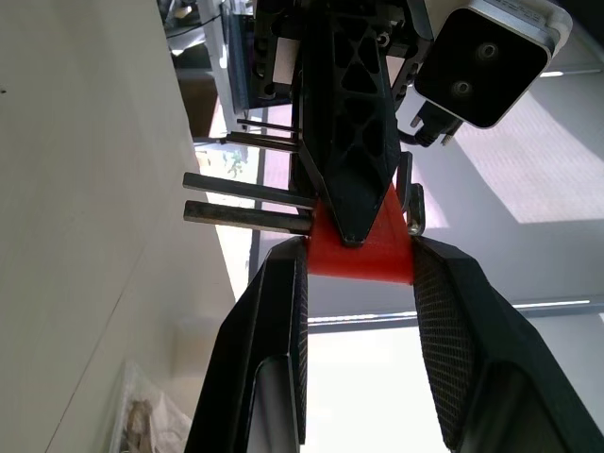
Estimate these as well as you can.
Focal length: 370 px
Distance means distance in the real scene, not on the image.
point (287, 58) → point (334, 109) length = 1.6 inches
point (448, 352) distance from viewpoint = 2.7 inches
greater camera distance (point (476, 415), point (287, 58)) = Point (287, 58)
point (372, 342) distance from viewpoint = 33.1 inches
